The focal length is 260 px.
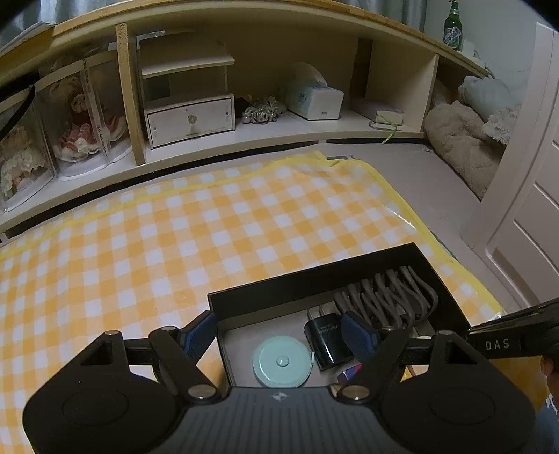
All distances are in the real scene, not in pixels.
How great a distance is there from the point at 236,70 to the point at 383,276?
23.80 inches

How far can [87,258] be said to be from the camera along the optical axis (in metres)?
0.243

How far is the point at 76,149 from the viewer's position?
1.120 feet

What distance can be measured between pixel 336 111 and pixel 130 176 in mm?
473

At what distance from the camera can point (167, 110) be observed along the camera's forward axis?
384 mm

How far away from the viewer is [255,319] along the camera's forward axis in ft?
0.750

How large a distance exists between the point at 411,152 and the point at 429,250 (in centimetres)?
38.0

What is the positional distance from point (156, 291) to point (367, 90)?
0.842 meters

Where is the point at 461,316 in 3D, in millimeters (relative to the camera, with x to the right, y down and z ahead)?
(160, 54, 182)

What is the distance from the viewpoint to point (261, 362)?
0.660 ft

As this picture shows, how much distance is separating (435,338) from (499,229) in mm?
381

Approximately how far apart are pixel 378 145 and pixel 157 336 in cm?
61.2

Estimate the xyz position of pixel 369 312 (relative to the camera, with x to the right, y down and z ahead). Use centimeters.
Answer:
(7.5, 4.8, 20.5)

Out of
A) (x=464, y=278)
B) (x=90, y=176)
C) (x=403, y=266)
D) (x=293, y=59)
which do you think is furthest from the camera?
(x=293, y=59)

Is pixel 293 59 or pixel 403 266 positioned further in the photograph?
pixel 293 59

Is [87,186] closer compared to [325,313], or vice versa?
[325,313]

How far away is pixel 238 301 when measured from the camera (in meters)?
0.197

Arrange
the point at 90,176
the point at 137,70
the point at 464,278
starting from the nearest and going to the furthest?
the point at 464,278, the point at 137,70, the point at 90,176

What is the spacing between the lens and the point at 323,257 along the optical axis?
29.2 cm

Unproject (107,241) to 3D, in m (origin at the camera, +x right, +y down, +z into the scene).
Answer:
(-0.204, -0.016, 0.262)

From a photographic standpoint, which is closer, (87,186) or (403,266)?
(403,266)

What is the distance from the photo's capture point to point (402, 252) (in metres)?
0.226

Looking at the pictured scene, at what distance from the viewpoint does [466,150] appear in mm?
461
